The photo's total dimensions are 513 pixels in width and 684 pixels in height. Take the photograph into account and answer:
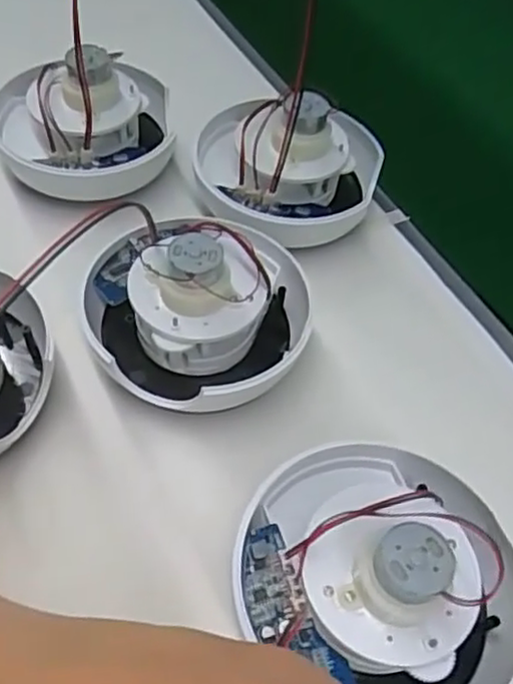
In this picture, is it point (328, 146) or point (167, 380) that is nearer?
point (167, 380)

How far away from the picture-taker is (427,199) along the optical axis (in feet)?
3.50

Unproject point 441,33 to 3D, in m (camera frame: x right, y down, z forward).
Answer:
(0.237, -0.396, 0.891)

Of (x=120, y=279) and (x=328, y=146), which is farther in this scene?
(x=328, y=146)

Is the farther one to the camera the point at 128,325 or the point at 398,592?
the point at 128,325

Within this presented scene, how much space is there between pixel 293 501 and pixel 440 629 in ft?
0.25

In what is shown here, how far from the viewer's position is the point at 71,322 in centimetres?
34.7

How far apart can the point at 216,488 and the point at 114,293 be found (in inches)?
4.18

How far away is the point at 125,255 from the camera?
0.34m

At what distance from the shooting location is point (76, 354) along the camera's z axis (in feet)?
1.15

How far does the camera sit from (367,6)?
2.956 feet

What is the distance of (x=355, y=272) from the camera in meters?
0.39

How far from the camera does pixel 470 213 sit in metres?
1.05

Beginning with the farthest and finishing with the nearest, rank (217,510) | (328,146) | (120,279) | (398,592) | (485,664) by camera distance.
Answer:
(328,146)
(120,279)
(217,510)
(485,664)
(398,592)

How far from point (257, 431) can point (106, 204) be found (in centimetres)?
17.2

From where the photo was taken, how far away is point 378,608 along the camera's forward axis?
9.18 inches

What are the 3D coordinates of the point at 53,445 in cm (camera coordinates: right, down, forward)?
(-9.3, 4.7, 30.9)

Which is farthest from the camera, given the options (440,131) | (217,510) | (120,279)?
(440,131)

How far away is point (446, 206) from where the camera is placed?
1062mm

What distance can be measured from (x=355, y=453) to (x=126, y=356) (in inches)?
4.62

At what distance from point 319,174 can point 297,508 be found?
18.3 cm

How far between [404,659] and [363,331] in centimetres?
18.9

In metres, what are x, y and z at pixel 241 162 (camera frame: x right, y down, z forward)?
(-0.008, -0.098, 0.373)
